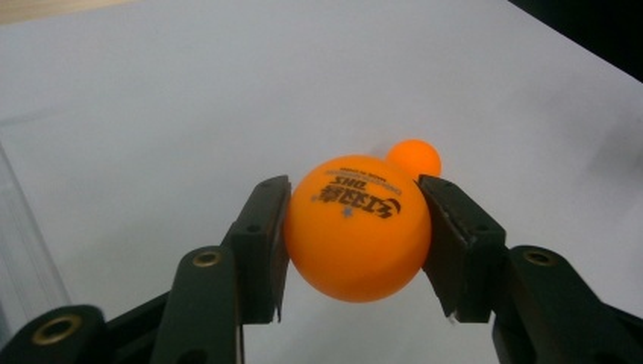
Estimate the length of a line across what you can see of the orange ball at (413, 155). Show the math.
Physical size ≈ 3.4 cm
Edge pixels: (396, 144), (438, 173)
Size in pixels = sqrt((438 - 396)^2 + (173 - 144)^2) = 51 px
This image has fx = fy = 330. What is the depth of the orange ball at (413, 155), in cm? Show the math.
Distance from the camera = focal length * physical size / size in pixels = 330 * 3.4 / 51 = 22.0 cm
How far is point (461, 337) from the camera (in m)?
0.194
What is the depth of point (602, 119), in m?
0.351
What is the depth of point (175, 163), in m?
0.220
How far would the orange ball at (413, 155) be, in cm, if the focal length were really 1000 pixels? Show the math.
Distance from the camera = focal length * physical size / size in pixels = 1000 * 3.4 / 51 = 66.7 cm
